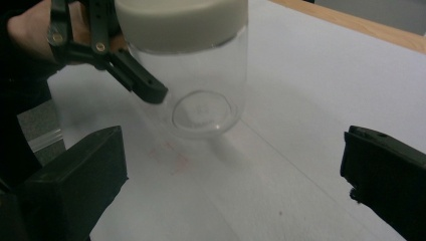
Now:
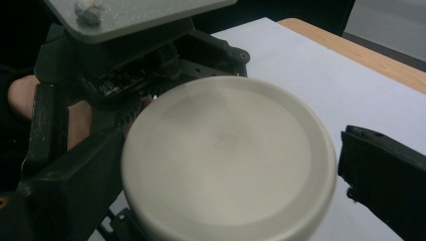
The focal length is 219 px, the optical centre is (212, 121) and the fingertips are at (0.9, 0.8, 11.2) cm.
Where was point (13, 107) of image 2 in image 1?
[13, 40]
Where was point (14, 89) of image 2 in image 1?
[12, 23]
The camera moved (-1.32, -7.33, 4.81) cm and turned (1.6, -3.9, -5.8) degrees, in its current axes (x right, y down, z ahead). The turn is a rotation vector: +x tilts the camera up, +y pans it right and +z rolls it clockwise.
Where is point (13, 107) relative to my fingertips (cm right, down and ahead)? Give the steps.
Match in image 1: (13, 40)
Lens distortion: small
Without the rotation = (13, 40) rotated by (-1.6, 3.9, 5.8) degrees = (49, 33)
Parallax in y = 33 - 107 = -74 px
Pixels from centre = 33 - 121 = -88 px
Depth = (focal length × move down - pixels from centre × move ahead) / parallax = (219 × (-7.33) - (-88) × 4.81) / (-74) = (-1605.27 - (-423.28)) / (-74) = -1181.99 / (-74) = 16.0 cm
Right of the camera ≈ -14.7 cm
Down from the camera ≈ -1.0 cm
Offset = (right, down, depth) - fingertips = (-14.7, -1.0, 16.0) - (0.9, 0.8, 11.2) = (-15.6, -1.8, 4.8) cm
Between the fingers? no
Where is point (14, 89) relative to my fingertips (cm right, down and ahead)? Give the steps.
Match in image 1: (12, 23)
Lens distortion: small
Without the rotation = (12, 23) rotated by (-1.6, 3.9, 5.8) degrees = (50, 18)
Parallax in y = 18 - 89 = -71 px
Pixels from centre = 18 - 121 = -103 px
Depth = (focal length × move down - pixels from centre × move ahead) / parallax = (219 × (-7.33) - (-103) × 4.81) / (-71) = (-1605.27 - (-495.43)) / (-71) = -1109.84 / (-71) = 15.6 cm
Right of the camera = (x - centre x) × depth / focal length = (14 - 212) × 15.6 / 219 = -14.1 cm
Down from the camera = (y - centre y) × depth / focal length = (89 - 121) × 15.6 / 219 = -2.3 cm
Offset = (right, down, depth) - fingertips = (-14.1, -2.3, 15.6) - (0.9, 0.8, 11.2) = (-15.0, -3.1, 4.4) cm
Between the fingers? no
